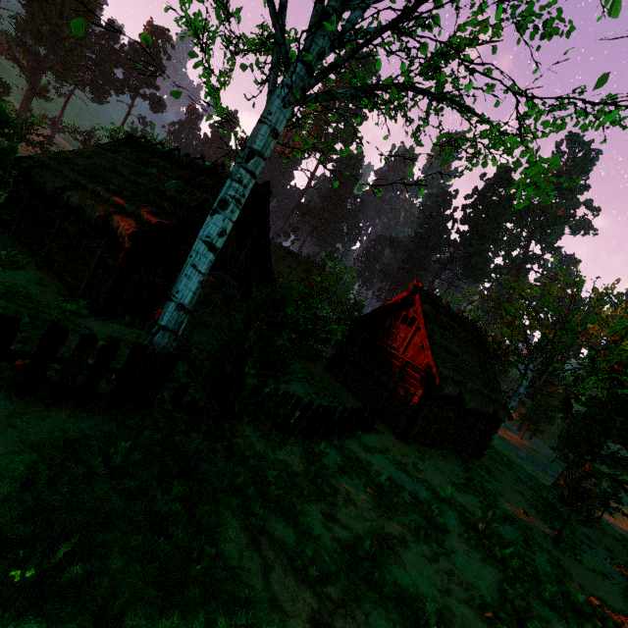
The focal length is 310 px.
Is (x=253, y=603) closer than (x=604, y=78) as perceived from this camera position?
Yes

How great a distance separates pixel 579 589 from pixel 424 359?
32.5 feet

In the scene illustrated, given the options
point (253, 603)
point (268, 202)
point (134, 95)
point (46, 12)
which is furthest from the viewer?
point (134, 95)

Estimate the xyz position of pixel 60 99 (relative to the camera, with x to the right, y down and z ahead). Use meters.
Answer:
(-62.10, -52.49, 76.88)

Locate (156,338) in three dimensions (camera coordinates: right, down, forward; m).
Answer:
(-3.36, 0.51, 6.70)

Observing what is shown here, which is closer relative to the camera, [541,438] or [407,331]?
[407,331]

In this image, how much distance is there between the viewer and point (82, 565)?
3055 millimetres

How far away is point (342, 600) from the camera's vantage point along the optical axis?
17.3 feet

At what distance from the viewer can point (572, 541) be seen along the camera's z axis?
14383 mm

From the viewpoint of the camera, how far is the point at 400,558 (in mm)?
7297

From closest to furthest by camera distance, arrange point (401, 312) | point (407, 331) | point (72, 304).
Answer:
1. point (72, 304)
2. point (407, 331)
3. point (401, 312)

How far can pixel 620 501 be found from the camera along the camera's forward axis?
82.6ft

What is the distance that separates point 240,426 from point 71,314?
6.00m

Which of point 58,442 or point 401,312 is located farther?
point 401,312

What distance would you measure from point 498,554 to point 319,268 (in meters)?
31.3

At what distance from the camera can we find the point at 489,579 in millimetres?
8328

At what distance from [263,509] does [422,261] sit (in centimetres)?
6729

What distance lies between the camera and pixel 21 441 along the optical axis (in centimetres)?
430

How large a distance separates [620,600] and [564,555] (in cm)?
169

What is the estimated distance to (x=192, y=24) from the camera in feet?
18.2

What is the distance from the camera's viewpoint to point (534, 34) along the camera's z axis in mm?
5406

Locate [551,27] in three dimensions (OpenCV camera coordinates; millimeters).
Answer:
(3905, -4693, 5152)

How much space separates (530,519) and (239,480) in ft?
50.5
